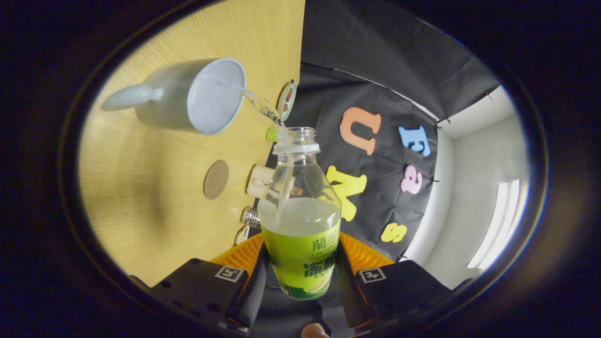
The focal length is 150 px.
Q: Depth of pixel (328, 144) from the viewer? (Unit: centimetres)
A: ~89.1 cm
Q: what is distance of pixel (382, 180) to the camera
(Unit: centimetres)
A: ~94.2 cm
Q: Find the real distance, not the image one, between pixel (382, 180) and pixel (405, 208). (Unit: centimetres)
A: ~36.7 cm
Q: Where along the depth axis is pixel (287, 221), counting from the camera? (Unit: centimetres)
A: ~9.5 cm
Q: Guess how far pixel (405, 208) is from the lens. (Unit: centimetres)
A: ~96.1 cm
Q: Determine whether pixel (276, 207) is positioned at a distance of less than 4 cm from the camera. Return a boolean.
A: False
